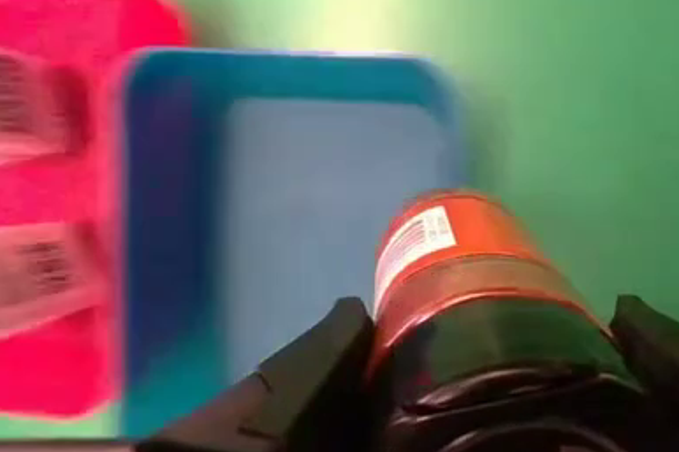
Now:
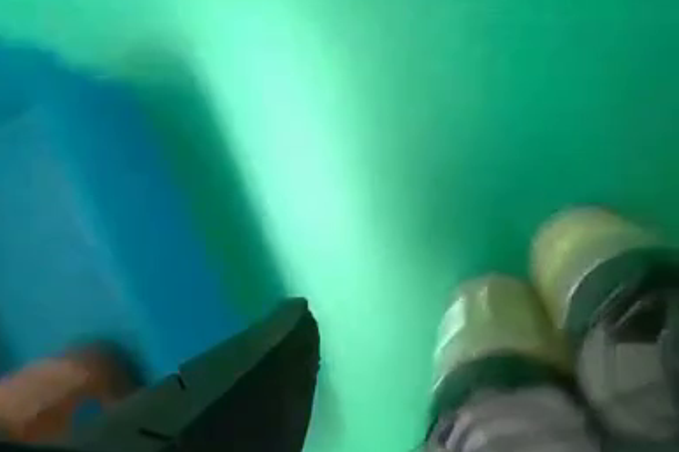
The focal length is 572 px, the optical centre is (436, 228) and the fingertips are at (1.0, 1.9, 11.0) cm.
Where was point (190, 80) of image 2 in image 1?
[493, 128]
